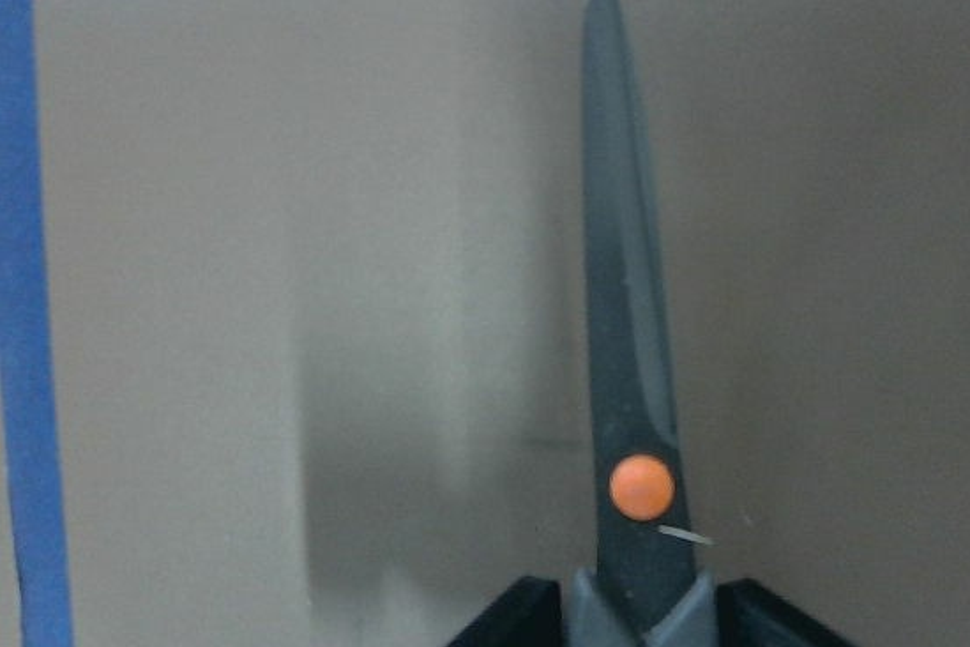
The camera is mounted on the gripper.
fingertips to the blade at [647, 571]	right by 0.0 centimetres, up by 1.9 centimetres and back by 2.8 centimetres
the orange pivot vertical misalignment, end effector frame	up by 3.4 centimetres
